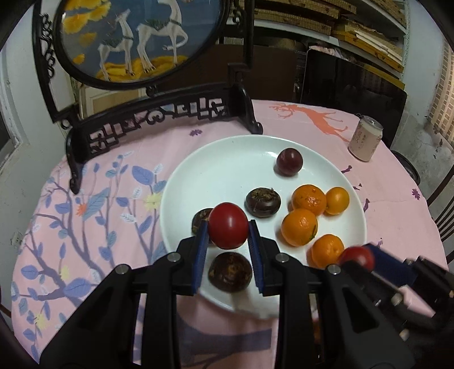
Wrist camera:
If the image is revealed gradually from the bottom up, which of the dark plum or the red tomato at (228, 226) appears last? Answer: the dark plum
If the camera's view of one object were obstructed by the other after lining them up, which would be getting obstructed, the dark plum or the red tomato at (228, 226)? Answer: the dark plum
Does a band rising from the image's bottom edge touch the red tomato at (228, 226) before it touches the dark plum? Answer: yes
